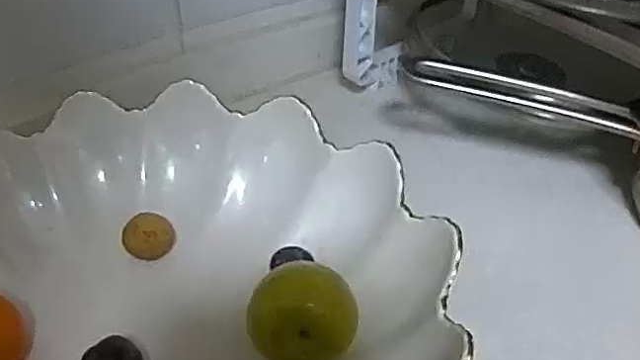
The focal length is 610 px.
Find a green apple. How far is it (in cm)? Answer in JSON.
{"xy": [303, 313], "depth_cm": 24.7}
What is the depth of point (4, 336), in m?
0.252
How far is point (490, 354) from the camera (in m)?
0.286
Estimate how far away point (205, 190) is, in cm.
33.4
